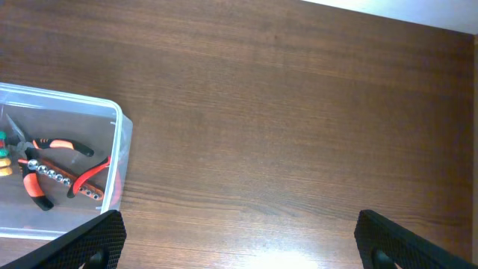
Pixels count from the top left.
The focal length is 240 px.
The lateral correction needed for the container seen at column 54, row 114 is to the left.
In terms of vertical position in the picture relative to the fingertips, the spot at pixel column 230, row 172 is further up.
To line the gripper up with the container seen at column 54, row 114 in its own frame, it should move 30.9cm left and 6.7cm down.
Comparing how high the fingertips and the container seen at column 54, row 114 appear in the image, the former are lower.
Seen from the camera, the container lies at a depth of 40.3cm.
